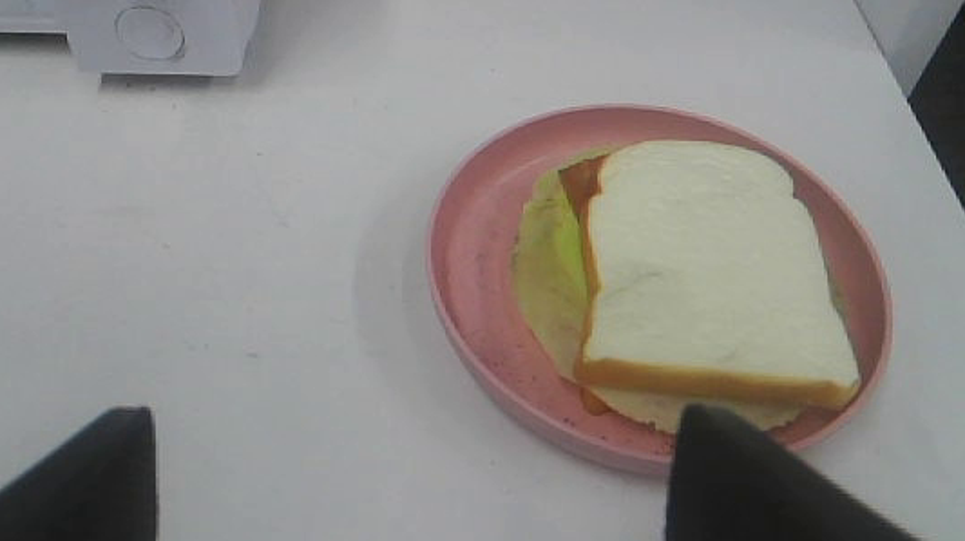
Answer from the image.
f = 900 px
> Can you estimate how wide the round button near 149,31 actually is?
About 3.5 cm
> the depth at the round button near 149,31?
About 49.7 cm
